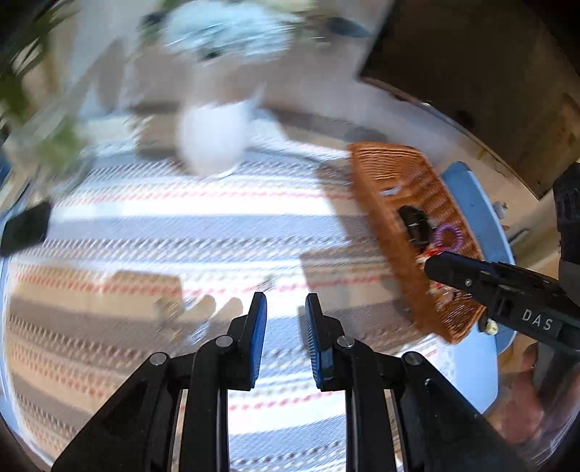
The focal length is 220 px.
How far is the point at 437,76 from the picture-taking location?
0.169 metres

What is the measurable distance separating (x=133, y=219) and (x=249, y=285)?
168 mm

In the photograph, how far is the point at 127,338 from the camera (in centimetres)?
17.0

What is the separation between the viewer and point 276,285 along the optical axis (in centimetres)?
23.6

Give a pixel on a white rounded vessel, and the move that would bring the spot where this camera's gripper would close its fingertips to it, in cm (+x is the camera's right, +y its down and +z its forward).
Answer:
(213, 137), offset (-7.9, -14.4, 7.8)

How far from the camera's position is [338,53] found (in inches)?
9.29

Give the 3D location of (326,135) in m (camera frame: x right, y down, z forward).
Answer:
(0.064, -0.180, 0.347)

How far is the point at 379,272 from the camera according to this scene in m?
0.273

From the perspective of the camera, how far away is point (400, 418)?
50 mm

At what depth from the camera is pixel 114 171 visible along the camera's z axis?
0.247 meters

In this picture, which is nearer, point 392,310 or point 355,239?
point 392,310

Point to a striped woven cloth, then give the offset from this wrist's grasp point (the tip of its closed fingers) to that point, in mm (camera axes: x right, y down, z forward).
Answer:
[203, 233], offset (-98, -44, 113)

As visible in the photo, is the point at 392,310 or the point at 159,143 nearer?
the point at 392,310

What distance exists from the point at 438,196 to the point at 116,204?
49.3 centimetres

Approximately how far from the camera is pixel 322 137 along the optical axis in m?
0.346

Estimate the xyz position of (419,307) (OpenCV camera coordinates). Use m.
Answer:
(0.156, 0.078, 0.223)

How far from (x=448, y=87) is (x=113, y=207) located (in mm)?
468

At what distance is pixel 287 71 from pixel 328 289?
314 millimetres

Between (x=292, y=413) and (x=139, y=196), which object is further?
(x=139, y=196)
